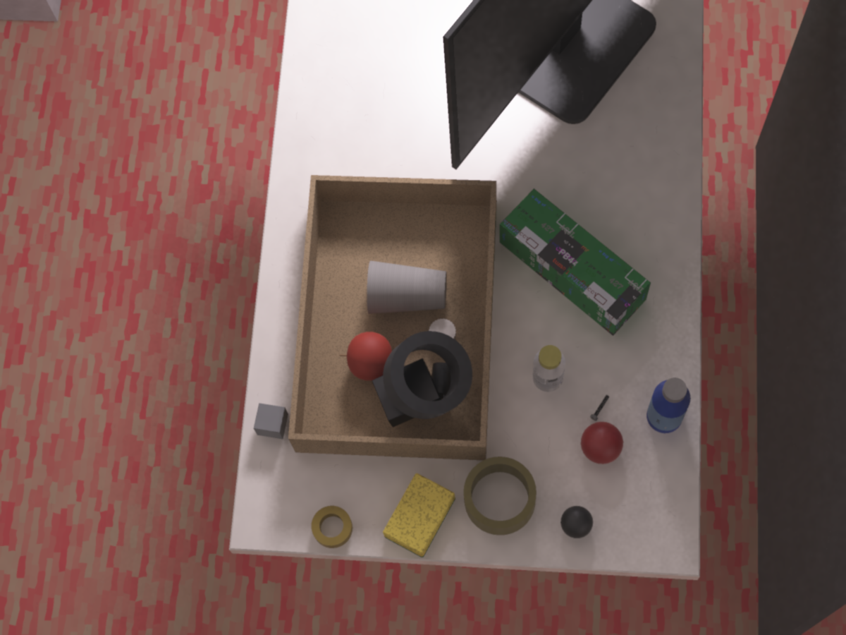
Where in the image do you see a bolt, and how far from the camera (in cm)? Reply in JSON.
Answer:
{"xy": [599, 408], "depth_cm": 206.3}

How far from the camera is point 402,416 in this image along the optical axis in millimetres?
2028

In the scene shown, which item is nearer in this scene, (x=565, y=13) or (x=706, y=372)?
(x=565, y=13)

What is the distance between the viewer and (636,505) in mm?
2025

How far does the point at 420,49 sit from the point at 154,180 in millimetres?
905

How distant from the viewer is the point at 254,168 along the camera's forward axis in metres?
2.987

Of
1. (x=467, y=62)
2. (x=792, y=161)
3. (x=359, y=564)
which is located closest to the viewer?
(x=467, y=62)

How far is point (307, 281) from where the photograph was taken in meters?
2.076

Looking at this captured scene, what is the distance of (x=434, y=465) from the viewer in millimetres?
2055

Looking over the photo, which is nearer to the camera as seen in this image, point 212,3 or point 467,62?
point 467,62

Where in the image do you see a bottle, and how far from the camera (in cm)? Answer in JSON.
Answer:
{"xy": [548, 368], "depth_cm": 200.1}

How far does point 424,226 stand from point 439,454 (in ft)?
1.118

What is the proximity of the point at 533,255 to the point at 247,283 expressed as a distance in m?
0.957

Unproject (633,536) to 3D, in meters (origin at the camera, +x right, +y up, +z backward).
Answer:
(0.279, -0.290, -2.011)

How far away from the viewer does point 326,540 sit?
201.0 centimetres

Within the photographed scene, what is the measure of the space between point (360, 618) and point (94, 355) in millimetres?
712

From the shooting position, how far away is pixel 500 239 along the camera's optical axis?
2143mm

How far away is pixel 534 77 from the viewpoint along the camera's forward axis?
222.8 cm

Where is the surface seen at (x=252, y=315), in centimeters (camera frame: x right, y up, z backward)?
(-32.5, 0.5, -288.8)
